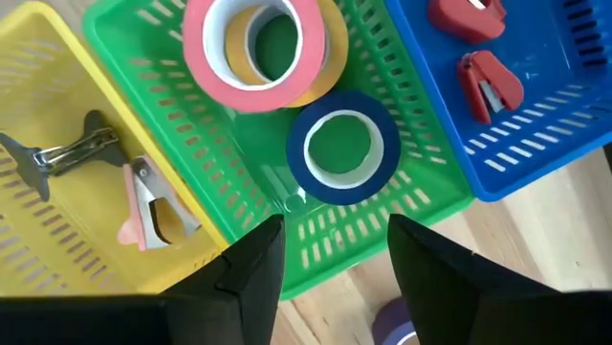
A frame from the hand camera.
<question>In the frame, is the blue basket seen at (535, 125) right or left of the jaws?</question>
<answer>Right</answer>
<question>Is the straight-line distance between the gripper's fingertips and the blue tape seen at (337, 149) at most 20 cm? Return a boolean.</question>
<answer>True</answer>
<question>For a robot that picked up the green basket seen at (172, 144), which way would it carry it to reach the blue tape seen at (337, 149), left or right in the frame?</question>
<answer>Right</answer>
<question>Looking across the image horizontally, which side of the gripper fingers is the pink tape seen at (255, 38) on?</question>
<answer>Left</answer>
